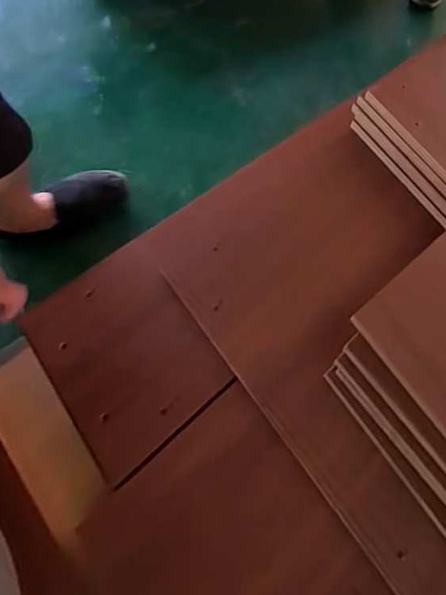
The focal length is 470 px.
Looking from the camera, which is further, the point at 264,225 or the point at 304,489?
the point at 264,225

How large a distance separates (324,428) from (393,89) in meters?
0.447

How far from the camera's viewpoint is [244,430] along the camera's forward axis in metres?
0.615

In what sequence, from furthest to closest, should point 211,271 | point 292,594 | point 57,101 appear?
point 57,101, point 211,271, point 292,594

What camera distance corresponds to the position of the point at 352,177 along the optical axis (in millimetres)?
675

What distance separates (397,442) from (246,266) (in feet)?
0.848

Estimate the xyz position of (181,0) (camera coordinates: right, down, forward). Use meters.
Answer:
(-0.143, -0.872, 1.234)

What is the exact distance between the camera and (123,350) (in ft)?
2.066

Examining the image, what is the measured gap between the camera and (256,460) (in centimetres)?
60.5

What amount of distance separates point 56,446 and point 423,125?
22.76 inches

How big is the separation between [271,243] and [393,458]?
27.7 cm

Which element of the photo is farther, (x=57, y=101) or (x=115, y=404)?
(x=57, y=101)

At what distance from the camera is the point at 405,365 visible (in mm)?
533

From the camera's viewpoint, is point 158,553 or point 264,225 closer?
point 158,553

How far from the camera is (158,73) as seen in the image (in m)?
1.116

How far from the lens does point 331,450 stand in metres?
0.581

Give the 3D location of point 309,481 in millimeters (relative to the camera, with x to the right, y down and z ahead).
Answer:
(102, 175, 591)

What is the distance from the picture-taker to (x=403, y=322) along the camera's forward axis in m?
0.541

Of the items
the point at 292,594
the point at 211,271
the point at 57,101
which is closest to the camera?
the point at 292,594

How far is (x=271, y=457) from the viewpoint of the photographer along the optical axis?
0.604 meters

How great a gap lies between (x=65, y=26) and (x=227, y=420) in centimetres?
103.8

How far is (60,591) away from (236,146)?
77.6cm

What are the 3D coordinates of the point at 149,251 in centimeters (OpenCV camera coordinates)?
(-9.1, -7.2, 66.3)
